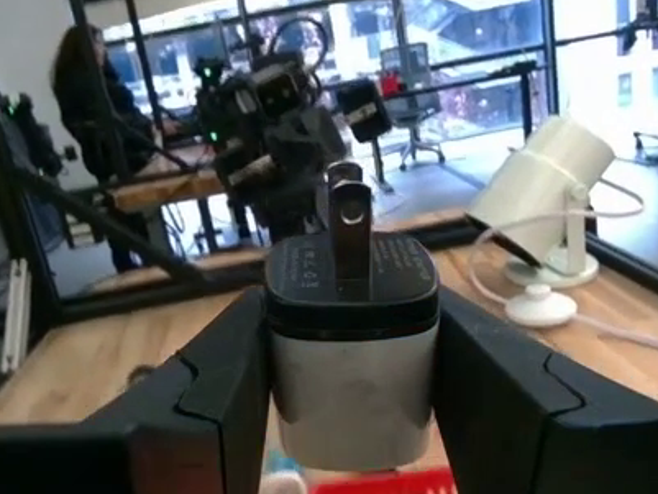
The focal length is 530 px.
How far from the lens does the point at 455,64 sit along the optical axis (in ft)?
14.30

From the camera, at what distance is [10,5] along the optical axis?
10.648 ft

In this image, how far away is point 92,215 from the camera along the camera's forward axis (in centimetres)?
72.2

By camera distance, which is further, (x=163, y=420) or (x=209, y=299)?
(x=209, y=299)

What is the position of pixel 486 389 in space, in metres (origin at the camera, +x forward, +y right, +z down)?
(0.076, 0.022, 0.020)

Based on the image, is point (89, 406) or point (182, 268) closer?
point (89, 406)

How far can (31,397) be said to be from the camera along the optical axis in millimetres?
577

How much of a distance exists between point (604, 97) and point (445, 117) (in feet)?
4.34

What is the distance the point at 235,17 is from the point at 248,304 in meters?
4.38

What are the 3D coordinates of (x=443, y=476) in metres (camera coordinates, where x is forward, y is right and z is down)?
(0.313, 0.065, 0.131)

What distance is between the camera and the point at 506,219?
586 millimetres

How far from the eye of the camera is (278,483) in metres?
0.37

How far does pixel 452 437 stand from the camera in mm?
90

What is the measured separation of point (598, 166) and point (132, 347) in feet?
1.90

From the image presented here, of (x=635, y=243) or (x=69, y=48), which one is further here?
(x=635, y=243)

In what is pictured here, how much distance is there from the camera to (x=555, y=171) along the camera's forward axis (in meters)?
0.58

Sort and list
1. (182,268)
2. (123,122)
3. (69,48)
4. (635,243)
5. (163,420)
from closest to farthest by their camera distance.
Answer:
(163,420) < (182,268) < (123,122) < (69,48) < (635,243)

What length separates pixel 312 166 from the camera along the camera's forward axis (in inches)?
20.11

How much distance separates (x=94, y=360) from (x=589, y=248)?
61.4 centimetres

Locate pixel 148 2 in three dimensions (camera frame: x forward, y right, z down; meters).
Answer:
(3.889, -1.362, -1.841)

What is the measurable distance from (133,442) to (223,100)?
0.56 metres

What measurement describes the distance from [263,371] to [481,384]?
34mm

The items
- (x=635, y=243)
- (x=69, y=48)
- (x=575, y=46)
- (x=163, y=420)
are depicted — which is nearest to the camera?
(x=163, y=420)
